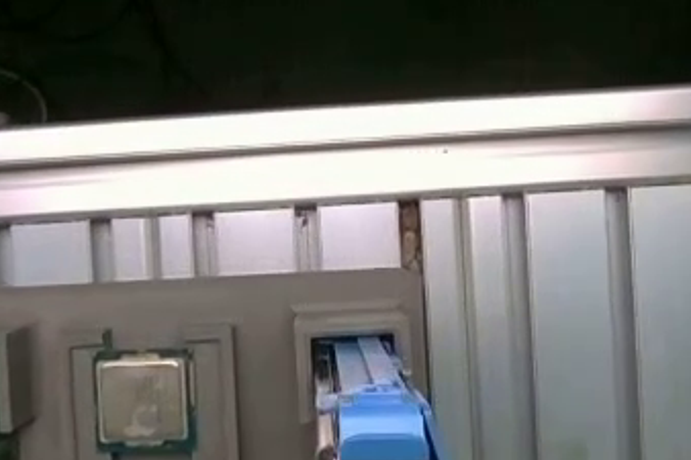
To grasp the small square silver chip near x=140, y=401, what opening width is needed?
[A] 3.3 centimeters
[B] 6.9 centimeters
[A]
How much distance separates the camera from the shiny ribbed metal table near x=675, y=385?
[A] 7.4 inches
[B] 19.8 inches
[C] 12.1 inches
[C]
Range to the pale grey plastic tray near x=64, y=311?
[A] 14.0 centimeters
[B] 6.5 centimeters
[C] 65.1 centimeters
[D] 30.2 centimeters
[D]
